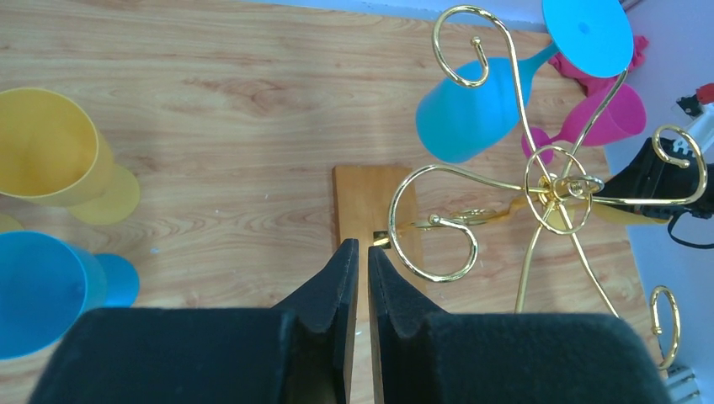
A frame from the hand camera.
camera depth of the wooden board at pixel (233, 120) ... 48.3 cm
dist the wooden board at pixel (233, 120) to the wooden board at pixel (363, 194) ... 20.0 cm
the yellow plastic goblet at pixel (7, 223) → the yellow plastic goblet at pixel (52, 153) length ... 12.1 cm
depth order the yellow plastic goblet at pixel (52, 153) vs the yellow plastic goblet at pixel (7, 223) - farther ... The yellow plastic goblet at pixel (7, 223)
